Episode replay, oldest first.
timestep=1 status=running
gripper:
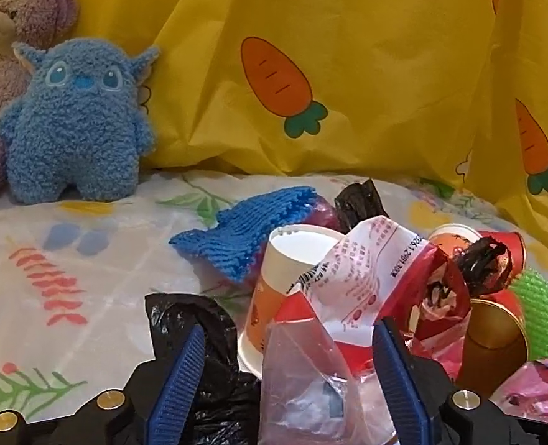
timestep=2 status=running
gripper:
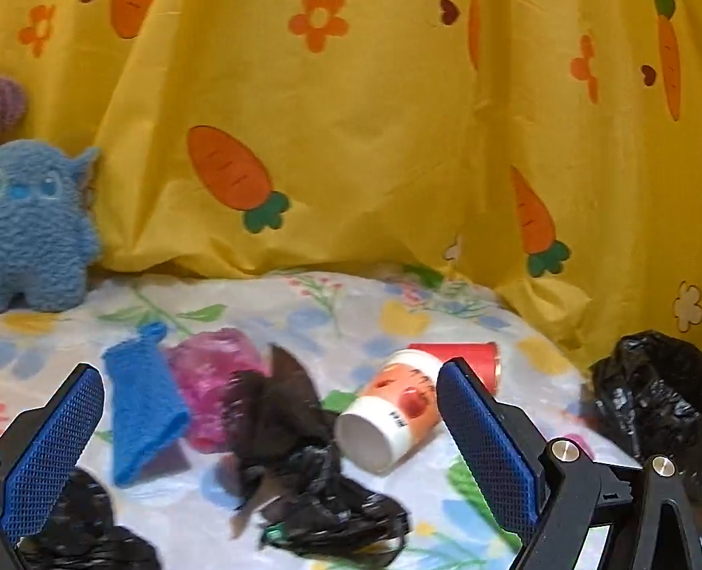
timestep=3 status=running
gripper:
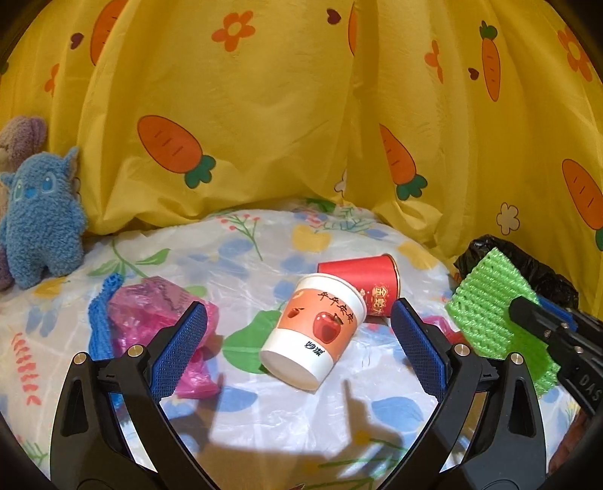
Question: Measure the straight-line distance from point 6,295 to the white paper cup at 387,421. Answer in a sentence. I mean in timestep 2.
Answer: The real-world distance between point 6,295 and the white paper cup at 387,421 is approximately 41.6 centimetres.

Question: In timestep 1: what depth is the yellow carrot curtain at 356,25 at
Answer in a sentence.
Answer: Measured from the camera, the yellow carrot curtain at 356,25 is 46.6 centimetres away.

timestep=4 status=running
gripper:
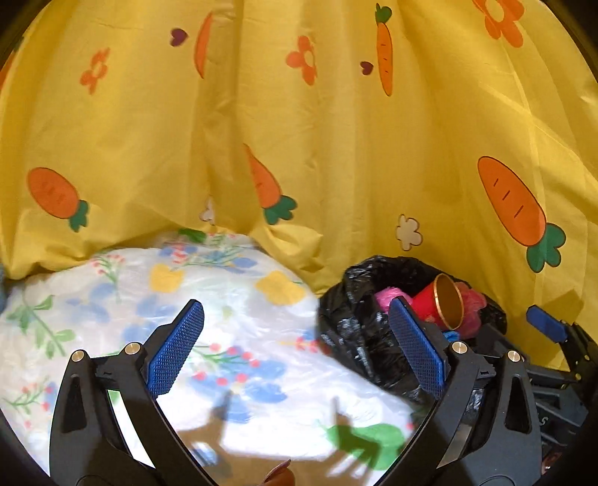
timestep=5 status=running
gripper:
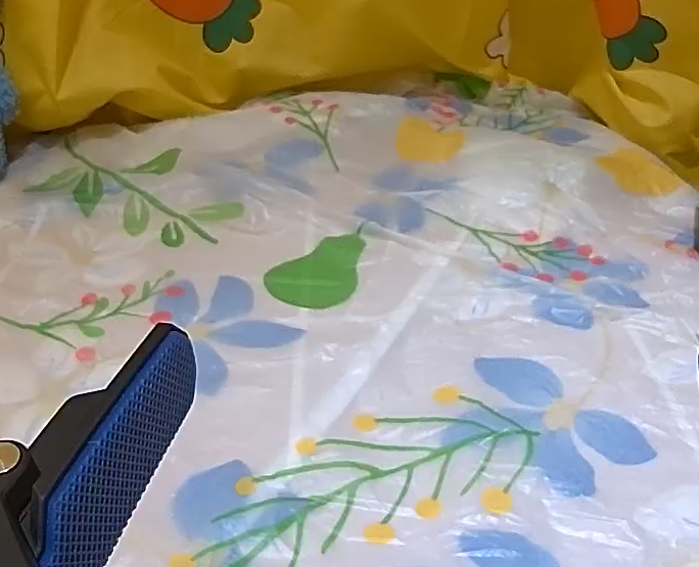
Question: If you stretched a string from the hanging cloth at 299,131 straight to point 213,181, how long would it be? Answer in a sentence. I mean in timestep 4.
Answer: Measured point to point, the hanging cloth at 299,131 and point 213,181 are 18.8 centimetres apart.

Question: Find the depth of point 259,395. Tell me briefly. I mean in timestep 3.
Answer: The depth of point 259,395 is 14.9 centimetres.

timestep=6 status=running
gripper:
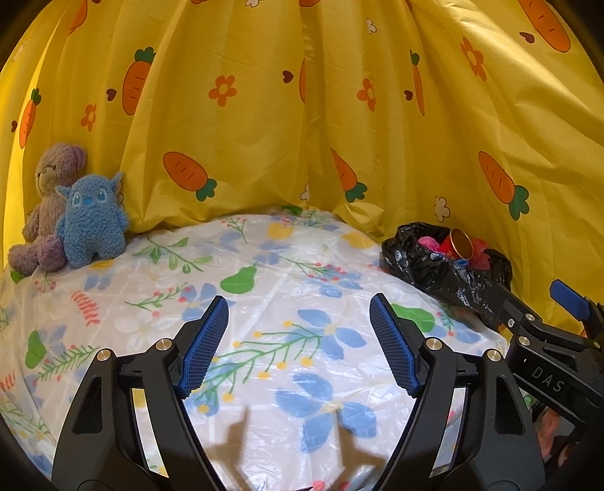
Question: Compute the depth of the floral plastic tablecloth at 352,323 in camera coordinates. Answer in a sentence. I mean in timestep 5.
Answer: From the look of it, the floral plastic tablecloth at 352,323 is 35.6 centimetres from the camera.

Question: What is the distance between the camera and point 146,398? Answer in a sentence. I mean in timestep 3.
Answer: Seen from the camera, point 146,398 lies at a depth of 4.4 centimetres.

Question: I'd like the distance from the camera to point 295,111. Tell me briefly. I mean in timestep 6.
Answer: The depth of point 295,111 is 47.9 centimetres.

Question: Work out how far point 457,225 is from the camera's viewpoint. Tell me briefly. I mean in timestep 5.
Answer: Point 457,225 appears at a camera distance of 44.2 centimetres.

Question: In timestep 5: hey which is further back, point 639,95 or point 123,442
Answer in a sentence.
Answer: Of point 639,95 and point 123,442, the camera is farther from point 639,95.

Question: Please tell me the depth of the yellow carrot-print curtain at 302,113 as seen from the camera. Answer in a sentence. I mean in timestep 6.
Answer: The scene depth at the yellow carrot-print curtain at 302,113 is 48.6 centimetres.

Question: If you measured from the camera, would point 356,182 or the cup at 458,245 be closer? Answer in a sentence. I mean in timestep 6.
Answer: Between point 356,182 and the cup at 458,245, the one more in the foreground is the cup at 458,245.

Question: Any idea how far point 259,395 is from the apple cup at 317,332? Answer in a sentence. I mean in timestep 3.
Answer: A string stretched from point 259,395 to the apple cup at 317,332 would measure 7.3 centimetres.

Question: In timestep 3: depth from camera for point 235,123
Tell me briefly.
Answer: The camera sees point 235,123 at a depth of 32.0 centimetres.

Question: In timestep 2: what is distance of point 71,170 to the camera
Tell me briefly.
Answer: The distance from the camera to point 71,170 is 37.5 centimetres.

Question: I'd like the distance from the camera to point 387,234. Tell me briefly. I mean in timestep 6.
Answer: The camera is separated from point 387,234 by 62.0 centimetres.

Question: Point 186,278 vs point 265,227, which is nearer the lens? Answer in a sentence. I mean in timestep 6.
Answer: Between point 186,278 and point 265,227, the one more in the foreground is point 186,278.

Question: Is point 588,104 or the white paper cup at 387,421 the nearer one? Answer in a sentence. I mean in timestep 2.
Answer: Of point 588,104 and the white paper cup at 387,421, nearest the camera position is the white paper cup at 387,421.

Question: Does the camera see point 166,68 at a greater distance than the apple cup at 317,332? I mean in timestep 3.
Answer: yes

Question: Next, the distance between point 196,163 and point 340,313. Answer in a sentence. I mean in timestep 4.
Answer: The actual distance between point 196,163 and point 340,313 is close to 31.5 centimetres.

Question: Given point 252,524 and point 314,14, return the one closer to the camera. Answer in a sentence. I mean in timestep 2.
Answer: Of point 252,524 and point 314,14, the camera is closer to point 252,524.

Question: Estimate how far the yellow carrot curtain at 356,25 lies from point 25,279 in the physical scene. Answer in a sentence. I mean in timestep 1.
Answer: A string stretched from point 25,279 to the yellow carrot curtain at 356,25 would measure 49.1 centimetres.

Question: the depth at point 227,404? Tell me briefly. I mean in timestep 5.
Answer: Looking through the camera, point 227,404 is about 30.2 centimetres away.

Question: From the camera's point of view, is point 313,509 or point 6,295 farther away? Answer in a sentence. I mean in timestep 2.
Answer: Comparing point 313,509 and point 6,295, the more distant object is point 6,295.

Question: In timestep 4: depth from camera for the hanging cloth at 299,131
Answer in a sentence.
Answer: Relative to the camera, the hanging cloth at 299,131 sits at a depth of 31.9 centimetres.

